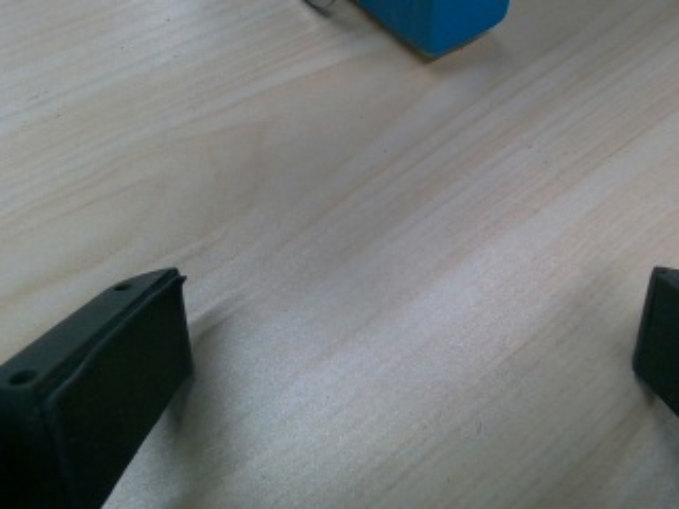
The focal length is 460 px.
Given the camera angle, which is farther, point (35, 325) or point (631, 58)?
point (631, 58)

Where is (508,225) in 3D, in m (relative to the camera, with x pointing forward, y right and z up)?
(0.112, 0.042, 0.007)

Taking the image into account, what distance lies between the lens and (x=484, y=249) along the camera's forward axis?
0.358 ft

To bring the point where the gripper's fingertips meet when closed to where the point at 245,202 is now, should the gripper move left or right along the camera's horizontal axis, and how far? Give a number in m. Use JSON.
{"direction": "left", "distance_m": 0.040}

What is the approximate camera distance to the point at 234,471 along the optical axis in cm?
9.1

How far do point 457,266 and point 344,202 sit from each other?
32mm

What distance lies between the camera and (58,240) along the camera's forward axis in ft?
0.38

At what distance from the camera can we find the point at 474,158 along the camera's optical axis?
12.1 cm

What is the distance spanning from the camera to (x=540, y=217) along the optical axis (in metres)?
0.11

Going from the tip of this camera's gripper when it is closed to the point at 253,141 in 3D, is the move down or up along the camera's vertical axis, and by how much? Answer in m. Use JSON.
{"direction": "up", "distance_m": 0.038}

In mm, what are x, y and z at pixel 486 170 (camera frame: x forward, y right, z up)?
(119, 39, 22)

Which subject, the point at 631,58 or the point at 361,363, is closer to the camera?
the point at 361,363

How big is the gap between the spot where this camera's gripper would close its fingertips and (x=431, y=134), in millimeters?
43

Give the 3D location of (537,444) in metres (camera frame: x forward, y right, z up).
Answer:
(0.090, 0.040, -0.038)

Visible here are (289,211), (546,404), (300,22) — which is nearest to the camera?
(546,404)

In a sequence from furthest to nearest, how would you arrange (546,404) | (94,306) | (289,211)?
(289,211), (546,404), (94,306)

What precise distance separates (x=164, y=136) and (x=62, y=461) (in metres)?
0.09

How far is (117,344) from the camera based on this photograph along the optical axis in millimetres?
66

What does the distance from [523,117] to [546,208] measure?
30 millimetres

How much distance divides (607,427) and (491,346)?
2.8cm

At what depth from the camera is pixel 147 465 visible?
0.302 ft

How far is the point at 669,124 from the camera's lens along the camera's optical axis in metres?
0.12

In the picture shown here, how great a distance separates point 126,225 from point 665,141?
145 mm

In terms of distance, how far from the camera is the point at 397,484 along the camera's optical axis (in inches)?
3.46

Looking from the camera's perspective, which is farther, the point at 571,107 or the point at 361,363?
the point at 571,107

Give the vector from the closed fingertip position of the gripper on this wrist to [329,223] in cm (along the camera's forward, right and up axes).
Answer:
(0.2, -1.8, 1.5)

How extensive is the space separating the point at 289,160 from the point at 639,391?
9.8cm
